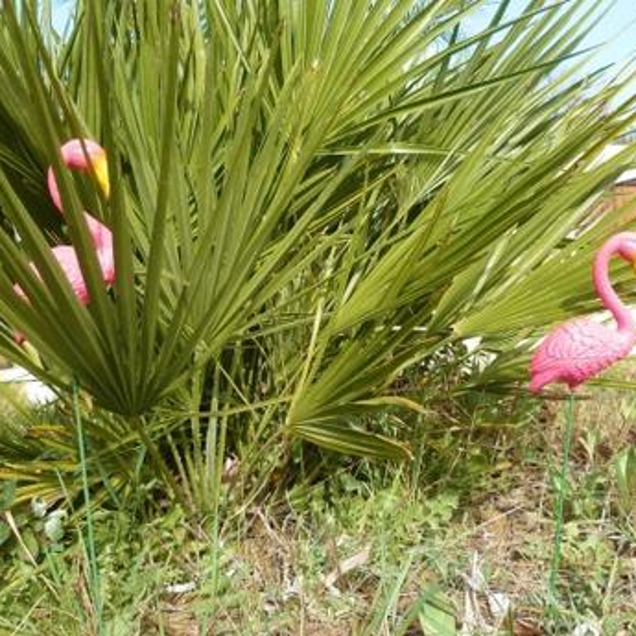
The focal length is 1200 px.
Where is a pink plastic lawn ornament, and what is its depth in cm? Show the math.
Position in the image: (96, 229)
Edge pixels: (78, 301), (87, 139)
Span in the image = √((87 − 78)² + (301 − 139)²) = 162 px
True span ≈ 38.0 cm
Depth = focal length × true span / span in the image = 1200 × 38.0 / 162 = 281.5 cm
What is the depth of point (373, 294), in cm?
318.1
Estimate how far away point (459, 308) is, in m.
3.239
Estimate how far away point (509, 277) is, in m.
3.322
